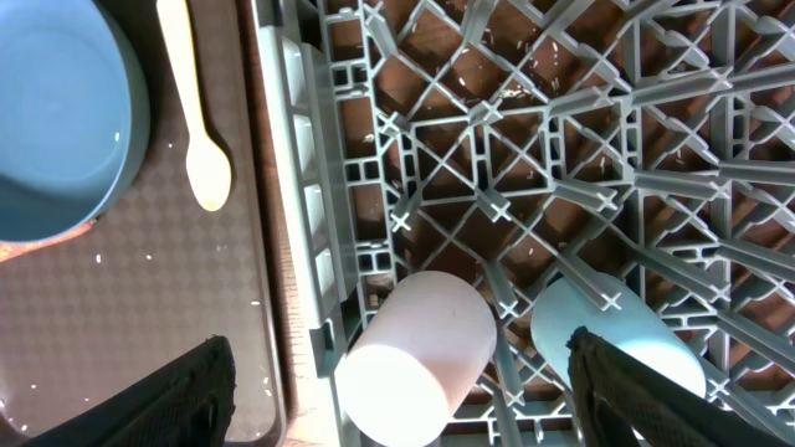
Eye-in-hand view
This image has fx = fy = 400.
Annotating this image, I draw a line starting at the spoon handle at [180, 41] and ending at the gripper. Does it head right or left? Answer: Right
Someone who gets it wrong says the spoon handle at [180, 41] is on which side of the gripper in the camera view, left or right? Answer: Right
